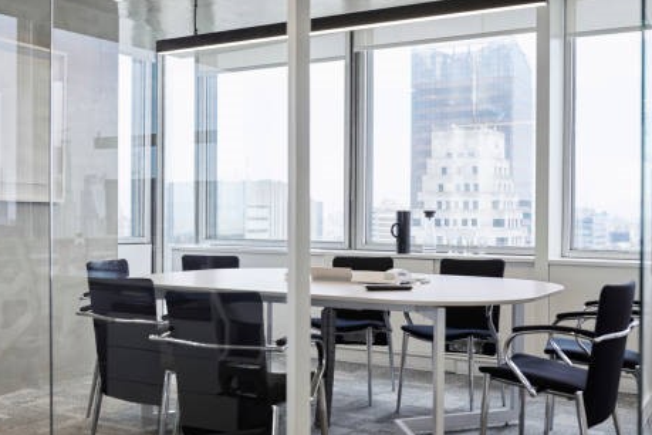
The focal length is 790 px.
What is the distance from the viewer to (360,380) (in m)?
5.24

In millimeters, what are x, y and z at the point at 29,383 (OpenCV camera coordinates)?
(-1209, 674, 3158)

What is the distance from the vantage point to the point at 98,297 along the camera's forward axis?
2.93 meters

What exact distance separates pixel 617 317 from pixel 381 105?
3949 mm

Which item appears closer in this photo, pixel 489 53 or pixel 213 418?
pixel 213 418

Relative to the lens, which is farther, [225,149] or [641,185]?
[225,149]

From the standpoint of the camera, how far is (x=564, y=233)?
616cm

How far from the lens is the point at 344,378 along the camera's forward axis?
5.04 meters

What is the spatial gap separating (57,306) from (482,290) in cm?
210

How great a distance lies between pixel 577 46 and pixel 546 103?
60 centimetres

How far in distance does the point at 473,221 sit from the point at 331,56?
188 cm

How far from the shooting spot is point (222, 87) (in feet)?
9.24

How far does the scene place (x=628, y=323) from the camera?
11.1 feet

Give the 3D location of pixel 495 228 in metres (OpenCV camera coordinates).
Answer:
(1.37, 0.09, 6.44)

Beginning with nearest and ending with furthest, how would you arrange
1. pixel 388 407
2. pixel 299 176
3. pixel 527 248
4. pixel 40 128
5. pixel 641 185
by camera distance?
pixel 641 185
pixel 299 176
pixel 40 128
pixel 388 407
pixel 527 248

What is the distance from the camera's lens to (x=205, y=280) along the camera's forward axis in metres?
2.73

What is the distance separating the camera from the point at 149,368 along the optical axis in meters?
2.82

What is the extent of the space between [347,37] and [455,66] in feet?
3.06

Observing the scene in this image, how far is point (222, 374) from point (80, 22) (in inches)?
57.8

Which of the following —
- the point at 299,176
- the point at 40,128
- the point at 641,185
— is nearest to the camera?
the point at 641,185

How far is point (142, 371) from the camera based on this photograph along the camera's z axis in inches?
111

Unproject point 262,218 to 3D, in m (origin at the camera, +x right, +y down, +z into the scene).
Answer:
(-0.22, 0.00, 2.67)

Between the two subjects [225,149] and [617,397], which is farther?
[617,397]
